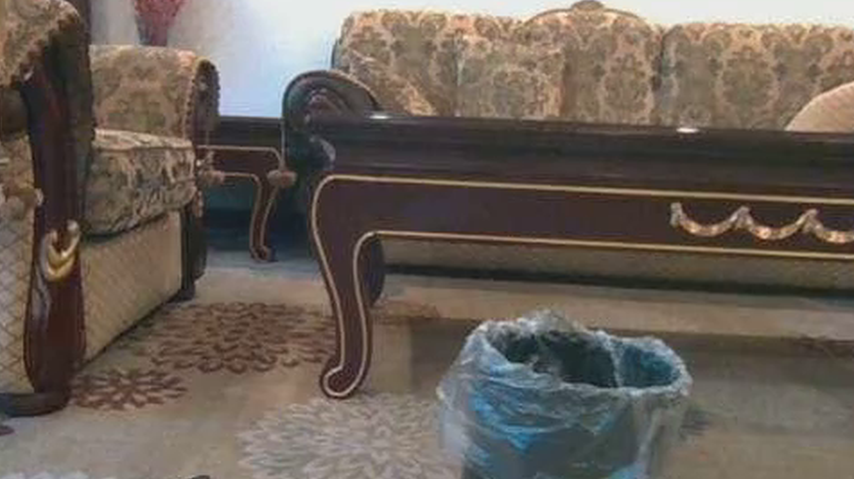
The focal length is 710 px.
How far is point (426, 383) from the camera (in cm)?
144.3
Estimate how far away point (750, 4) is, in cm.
297.6
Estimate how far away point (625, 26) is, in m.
2.81
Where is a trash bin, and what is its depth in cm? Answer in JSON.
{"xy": [560, 411], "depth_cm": 67.3}
